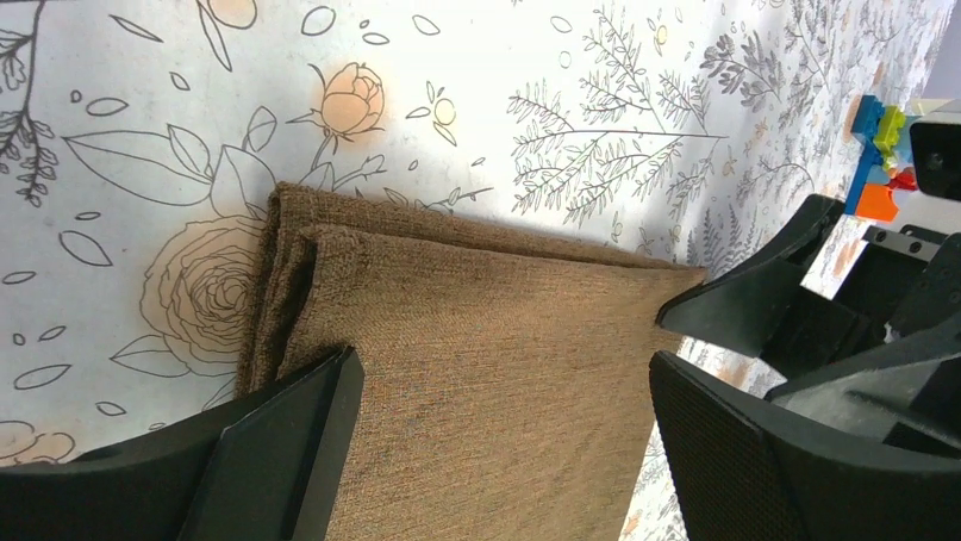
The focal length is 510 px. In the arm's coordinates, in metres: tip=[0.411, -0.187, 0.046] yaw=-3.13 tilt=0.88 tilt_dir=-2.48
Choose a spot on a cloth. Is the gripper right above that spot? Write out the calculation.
Cloth: pixel (495, 318)
Spot straight below the gripper: (436, 323)
Gap right in the image: about 0.026 m
Gap up in the image: about -0.007 m
Image right, in the arm's axes = (cos(yaw), sin(yaw)) = (cos(-3.13), sin(-3.13)) = (-1.000, -0.012)
Image up, in the arm's axes = (-sin(yaw), cos(yaw)) = (0.012, -1.000)
Move = gap right * image right + gap up * image up = 0.026 * (-1.000, -0.012) + (-0.007) * (0.012, -1.000) = (-0.026, 0.007) m
Target = tip + move = (0.411, -0.187) + (-0.026, 0.007) = (0.385, -0.180) m
Length of the move = sqrt((-0.026)^2 + 0.007^2) = 0.027 m
Lined up (within 0.02 m)? 0.027 >= 0.02, so no
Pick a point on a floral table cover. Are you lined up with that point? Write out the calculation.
Floral table cover: pixel (615, 124)
Spot straight below the gripper: (436, 323)
Gap right in the image: about 0.095 m
Gap up in the image: about 0.058 m
Image right, in the arm's axes = (cos(yaw), sin(yaw)) = (cos(-3.13), sin(-3.13)) = (-1.000, -0.012)
Image up, in the arm's axes = (-sin(yaw), cos(yaw)) = (0.012, -1.000)
Move = gap right * image right + gap up * image up = 0.095 * (-1.000, -0.012) + 0.058 * (0.012, -1.000) = (-0.094, -0.059) m
Target = tip + move = (0.411, -0.187) + (-0.094, -0.059) = (0.317, -0.246) m
Length of the move = sqrt((-0.094)^2 + (-0.059)^2) = 0.111 m
Lined up (within 0.02 m)? 0.111 >= 0.02, so no
